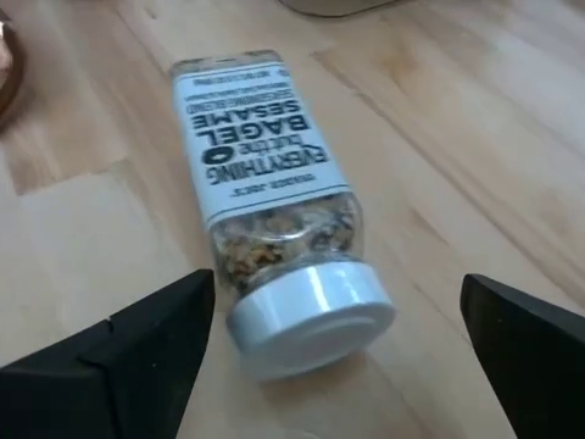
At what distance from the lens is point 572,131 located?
0.198m

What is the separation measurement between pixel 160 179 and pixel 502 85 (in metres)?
0.188

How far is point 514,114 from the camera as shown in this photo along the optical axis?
0.203 meters

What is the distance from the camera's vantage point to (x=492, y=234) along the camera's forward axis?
15.7cm

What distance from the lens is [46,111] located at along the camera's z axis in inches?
7.27

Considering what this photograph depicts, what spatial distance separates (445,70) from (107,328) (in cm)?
21.8

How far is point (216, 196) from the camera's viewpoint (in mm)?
105

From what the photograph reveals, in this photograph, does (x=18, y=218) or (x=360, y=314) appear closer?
(x=360, y=314)

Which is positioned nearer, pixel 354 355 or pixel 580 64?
pixel 354 355

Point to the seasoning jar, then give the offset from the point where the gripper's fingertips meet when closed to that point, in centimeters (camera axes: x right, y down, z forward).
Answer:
(267, 232), offset (-2.0, -1.6, -0.7)

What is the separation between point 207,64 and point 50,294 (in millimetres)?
94

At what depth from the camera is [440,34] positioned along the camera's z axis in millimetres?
244

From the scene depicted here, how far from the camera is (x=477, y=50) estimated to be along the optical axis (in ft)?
0.776

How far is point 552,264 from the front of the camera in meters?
0.151

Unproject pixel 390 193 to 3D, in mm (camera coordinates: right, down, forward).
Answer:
(41, -11, 167)

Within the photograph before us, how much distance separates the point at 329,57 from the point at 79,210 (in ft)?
0.495

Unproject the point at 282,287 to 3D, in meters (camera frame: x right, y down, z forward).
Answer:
(-0.002, 0.016, 0.094)

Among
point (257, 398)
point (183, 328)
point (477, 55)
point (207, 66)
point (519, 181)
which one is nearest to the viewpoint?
point (183, 328)
